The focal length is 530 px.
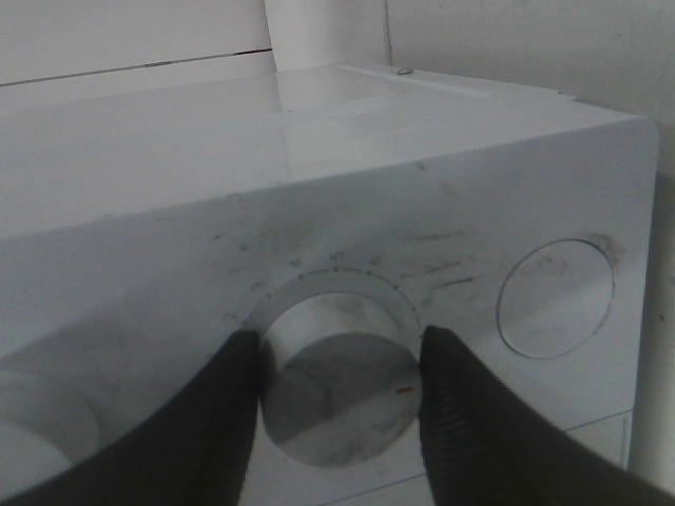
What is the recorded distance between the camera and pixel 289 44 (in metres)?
0.750

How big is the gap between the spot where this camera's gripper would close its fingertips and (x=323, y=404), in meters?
0.009

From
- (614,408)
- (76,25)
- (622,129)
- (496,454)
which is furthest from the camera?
(76,25)

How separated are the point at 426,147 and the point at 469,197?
0.63 inches

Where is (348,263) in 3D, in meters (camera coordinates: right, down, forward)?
(0.003, 0.007, 0.124)

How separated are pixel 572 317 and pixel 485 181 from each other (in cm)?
5.1

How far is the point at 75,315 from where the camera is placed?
0.372ft

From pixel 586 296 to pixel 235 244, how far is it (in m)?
0.097

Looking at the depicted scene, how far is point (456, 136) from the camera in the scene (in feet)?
0.440

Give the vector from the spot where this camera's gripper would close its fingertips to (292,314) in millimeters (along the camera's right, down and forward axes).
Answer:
(-10, -12, 0)

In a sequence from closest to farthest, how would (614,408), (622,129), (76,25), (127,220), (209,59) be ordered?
(127,220), (622,129), (614,408), (76,25), (209,59)

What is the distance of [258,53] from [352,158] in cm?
84.6

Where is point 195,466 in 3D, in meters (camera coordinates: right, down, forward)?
(-0.018, 0.030, 0.068)

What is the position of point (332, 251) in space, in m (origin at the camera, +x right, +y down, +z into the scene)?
(-0.001, 0.004, 0.122)

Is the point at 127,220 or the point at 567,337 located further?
the point at 567,337

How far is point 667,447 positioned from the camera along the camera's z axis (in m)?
0.180

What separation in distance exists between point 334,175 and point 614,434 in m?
0.128

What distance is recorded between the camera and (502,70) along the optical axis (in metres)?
0.234

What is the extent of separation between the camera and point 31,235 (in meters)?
0.106

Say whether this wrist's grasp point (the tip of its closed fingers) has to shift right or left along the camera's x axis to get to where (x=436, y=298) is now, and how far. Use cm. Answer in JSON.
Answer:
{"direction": "right", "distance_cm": 2.5}

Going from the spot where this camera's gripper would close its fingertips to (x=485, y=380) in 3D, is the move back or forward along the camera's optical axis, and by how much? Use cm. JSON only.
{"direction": "back", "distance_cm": 2.7}

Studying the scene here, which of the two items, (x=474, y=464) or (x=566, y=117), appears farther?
(x=566, y=117)

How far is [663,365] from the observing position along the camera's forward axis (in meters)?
0.174

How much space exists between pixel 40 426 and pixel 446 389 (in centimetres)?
7.9

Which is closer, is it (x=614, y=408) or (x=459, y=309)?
(x=459, y=309)

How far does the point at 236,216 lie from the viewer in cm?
11.4

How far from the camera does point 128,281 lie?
0.114 meters
